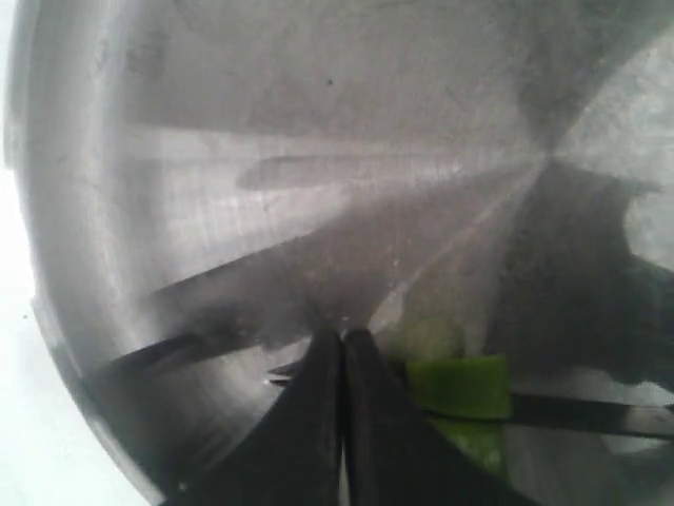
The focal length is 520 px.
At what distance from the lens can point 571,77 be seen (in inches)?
5.82

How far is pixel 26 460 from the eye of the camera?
128mm

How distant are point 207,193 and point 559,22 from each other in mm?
107

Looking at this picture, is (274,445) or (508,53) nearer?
(274,445)

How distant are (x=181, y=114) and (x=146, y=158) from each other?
14mm

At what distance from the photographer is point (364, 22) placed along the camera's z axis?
0.136 metres

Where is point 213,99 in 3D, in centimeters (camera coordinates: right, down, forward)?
(-3.1, -3.3, 13.2)

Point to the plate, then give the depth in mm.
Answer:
(317, 127), 137 mm

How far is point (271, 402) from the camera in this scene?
13.5 centimetres

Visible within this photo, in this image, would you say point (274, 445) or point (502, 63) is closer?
point (274, 445)

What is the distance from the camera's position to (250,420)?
131 mm

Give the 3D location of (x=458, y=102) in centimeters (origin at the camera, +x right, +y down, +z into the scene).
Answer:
(3.4, -3.5, 14.4)

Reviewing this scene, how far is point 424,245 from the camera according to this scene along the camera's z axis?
0.472 feet

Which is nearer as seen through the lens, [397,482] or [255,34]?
[397,482]

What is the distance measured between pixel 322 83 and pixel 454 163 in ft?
0.139

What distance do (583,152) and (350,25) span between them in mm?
75

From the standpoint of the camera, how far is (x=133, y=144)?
129 mm

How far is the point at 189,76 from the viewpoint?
13.0 cm
